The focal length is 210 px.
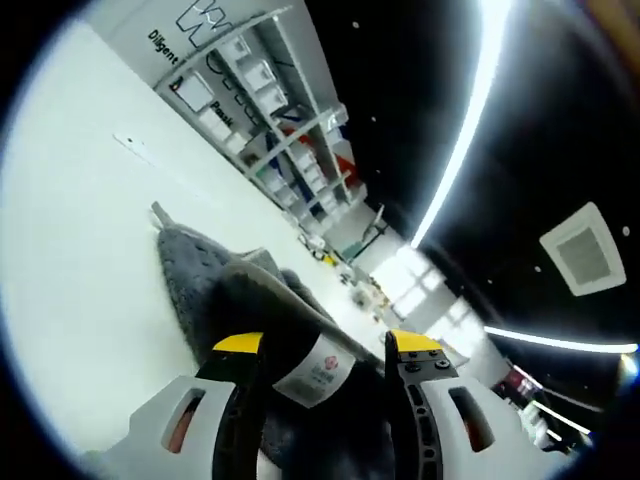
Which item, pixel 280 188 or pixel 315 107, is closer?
pixel 315 107

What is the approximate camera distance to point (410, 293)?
572.0cm

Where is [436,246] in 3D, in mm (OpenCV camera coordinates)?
(2864, 202, 4872)

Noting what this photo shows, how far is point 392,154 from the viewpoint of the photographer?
3.466 m

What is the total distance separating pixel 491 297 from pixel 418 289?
2.277 metres

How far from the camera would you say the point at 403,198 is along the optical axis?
4430 mm

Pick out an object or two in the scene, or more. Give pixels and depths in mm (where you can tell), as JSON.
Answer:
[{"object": "dark grey towel", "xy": [201, 270]}, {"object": "white table", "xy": [80, 250]}, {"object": "white label", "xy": [314, 372], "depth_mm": 107}]

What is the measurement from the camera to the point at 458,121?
181.2 cm

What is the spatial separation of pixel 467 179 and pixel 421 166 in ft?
2.729

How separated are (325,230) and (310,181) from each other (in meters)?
2.242

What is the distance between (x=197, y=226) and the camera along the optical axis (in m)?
0.238

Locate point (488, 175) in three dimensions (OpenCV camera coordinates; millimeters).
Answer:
(2178, -834, 2095)

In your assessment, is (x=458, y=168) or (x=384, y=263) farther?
(x=384, y=263)

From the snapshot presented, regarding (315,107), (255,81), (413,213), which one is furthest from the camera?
(413,213)

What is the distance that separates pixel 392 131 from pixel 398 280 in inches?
169.80

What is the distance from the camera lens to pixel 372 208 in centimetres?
618.0

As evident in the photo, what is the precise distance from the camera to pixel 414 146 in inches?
111.74

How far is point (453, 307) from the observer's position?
5253 millimetres
